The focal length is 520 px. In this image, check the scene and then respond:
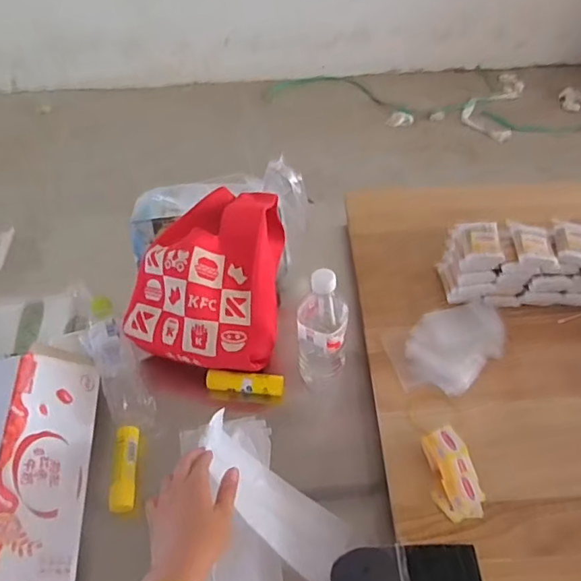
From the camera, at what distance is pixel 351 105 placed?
2081 mm

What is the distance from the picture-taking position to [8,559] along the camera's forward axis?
570mm

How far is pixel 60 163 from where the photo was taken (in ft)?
6.928

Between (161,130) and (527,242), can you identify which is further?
(161,130)

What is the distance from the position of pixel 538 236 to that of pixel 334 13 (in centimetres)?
175.6

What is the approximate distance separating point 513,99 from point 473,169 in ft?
1.692

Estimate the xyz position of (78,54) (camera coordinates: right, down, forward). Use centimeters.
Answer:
(-85.3, -95.2, 223.0)

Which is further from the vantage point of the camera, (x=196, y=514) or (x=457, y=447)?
(x=457, y=447)

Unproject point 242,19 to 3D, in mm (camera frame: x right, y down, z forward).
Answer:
(-183, -1063, 2137)

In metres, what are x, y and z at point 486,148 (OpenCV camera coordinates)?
(0.725, -0.518, 1.897)

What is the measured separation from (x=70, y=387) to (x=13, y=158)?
1440 mm

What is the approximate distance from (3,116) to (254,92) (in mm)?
951

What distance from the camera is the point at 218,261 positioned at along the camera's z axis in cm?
75.7

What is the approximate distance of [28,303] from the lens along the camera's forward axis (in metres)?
0.888

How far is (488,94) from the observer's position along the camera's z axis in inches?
84.39

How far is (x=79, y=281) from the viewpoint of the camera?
90.6cm

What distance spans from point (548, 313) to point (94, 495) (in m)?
0.713

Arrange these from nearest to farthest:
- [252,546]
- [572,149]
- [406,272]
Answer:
1. [252,546]
2. [406,272]
3. [572,149]

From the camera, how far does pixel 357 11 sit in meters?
2.158

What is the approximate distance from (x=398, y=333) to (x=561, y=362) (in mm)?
238

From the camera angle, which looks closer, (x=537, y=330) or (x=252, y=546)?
(x=252, y=546)

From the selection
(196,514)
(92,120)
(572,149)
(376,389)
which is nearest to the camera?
(196,514)

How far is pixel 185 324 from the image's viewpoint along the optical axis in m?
0.736
